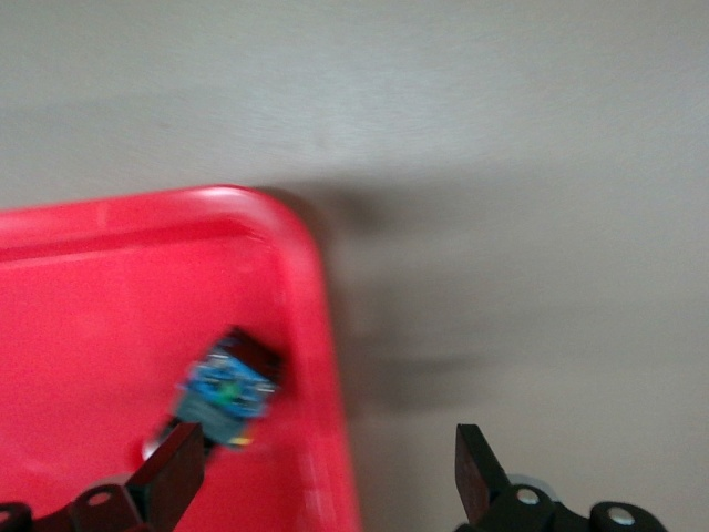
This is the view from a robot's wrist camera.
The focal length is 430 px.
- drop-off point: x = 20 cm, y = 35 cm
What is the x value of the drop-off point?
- 20 cm
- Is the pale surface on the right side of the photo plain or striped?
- Plain
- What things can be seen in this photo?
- A red tray with a small blue and dark object in it, a pale grey surface, and two black gripper fingers.
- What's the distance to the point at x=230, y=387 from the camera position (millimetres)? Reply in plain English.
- The camera is 188 millimetres from the point at x=230, y=387.
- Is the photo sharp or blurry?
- Blurry, especially the small object
